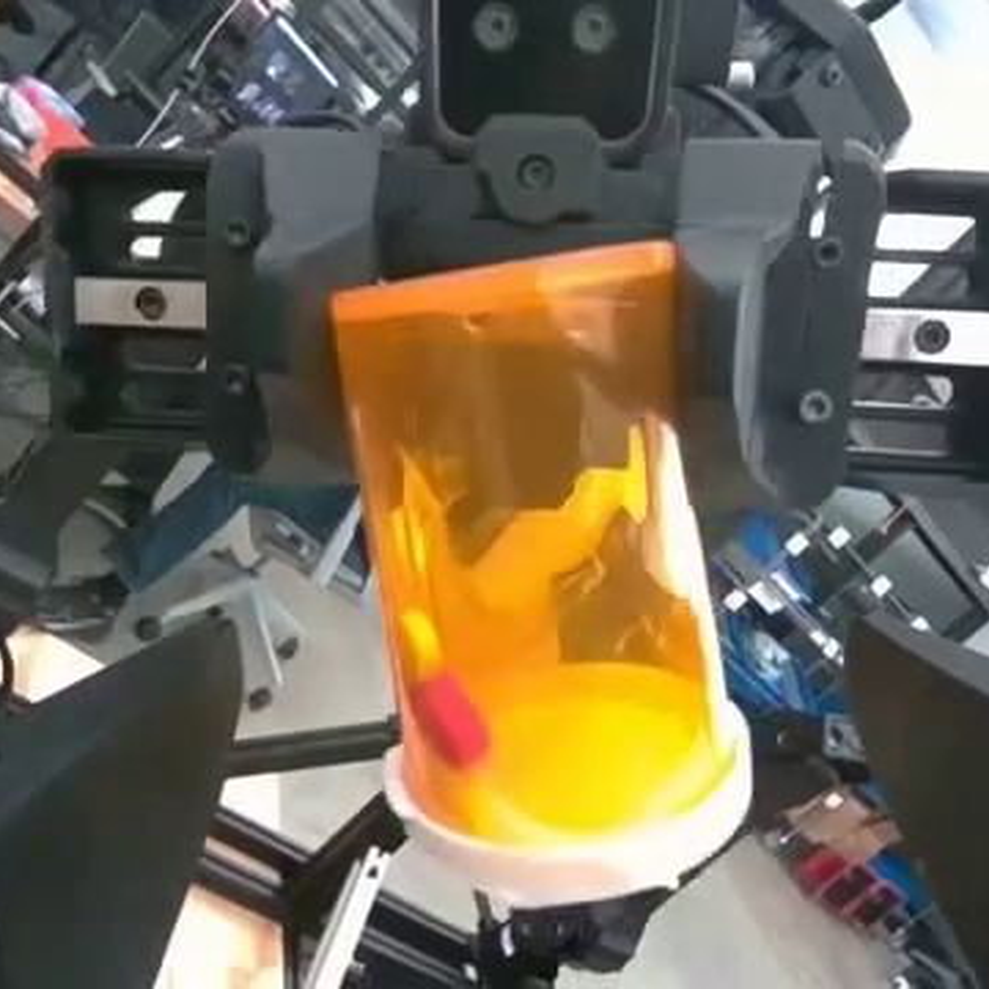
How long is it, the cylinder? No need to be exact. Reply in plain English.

It measures roughly 3 inches.

